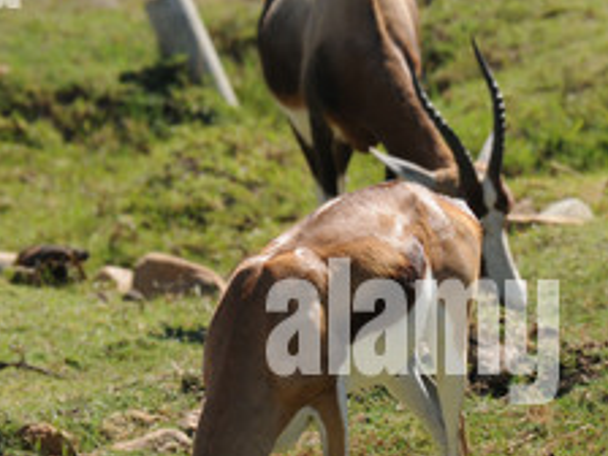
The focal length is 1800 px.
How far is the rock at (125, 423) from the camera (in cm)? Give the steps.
Edges: (98, 431), (159, 417)
Real size ≈ 36.3 cm
Size in pixels = √((159 − 98)² + (431 − 417)²) = 63 px
Distance = focal length × real size / size in pixels = 1800 × 36.3 / 63 = 1037.1 cm
